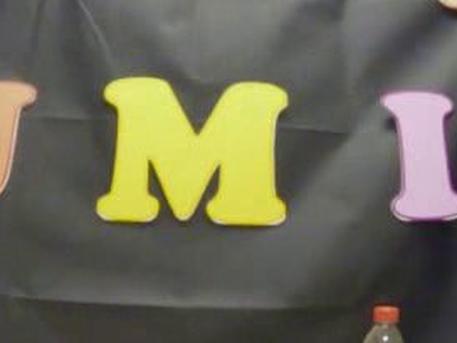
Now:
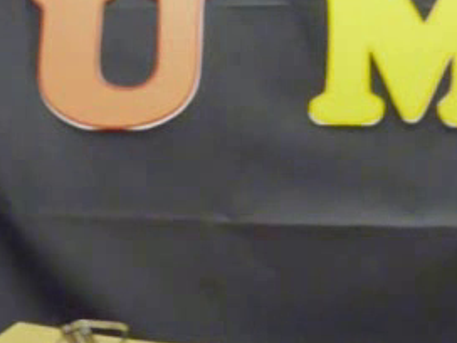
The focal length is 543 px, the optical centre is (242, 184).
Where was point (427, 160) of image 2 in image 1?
[197, 250]
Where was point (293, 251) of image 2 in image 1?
[74, 324]
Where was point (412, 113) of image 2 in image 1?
[184, 212]
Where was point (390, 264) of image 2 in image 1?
[159, 339]
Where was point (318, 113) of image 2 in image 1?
[103, 210]
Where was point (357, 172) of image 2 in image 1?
[135, 259]
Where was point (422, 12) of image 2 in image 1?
[196, 127]
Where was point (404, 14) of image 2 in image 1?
[180, 129]
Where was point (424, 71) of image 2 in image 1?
[194, 176]
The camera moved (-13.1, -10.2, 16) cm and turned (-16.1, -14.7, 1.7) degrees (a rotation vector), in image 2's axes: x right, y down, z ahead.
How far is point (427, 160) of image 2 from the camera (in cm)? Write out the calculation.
Match in image 1: (197, 250)
Lens distortion: too large to triangulate
Depth by eye ≈ 82.0 cm
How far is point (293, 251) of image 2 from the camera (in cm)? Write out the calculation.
Match in image 1: (74, 324)
Lens distortion: too large to triangulate
Depth by eye ≈ 85.4 cm
